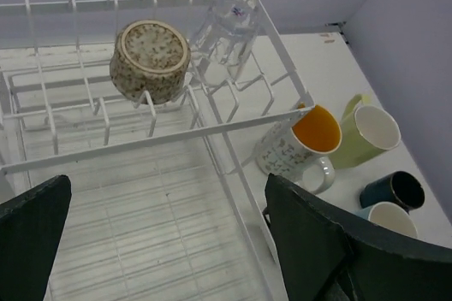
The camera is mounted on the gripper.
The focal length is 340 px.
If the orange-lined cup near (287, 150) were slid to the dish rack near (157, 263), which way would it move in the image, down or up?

down

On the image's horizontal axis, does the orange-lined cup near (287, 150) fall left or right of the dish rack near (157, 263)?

right

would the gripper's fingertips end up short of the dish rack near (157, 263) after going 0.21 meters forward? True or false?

false

